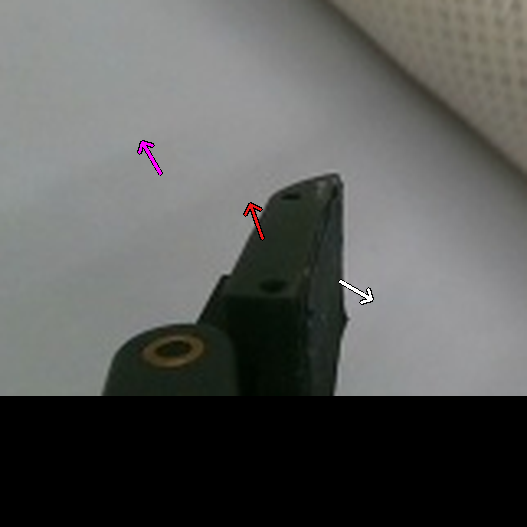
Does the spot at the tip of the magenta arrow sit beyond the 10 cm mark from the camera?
yes
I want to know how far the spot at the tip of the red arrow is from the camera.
~17.3 cm
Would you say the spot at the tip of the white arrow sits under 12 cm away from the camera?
no
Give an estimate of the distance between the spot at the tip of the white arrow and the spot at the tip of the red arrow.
~3.7 cm
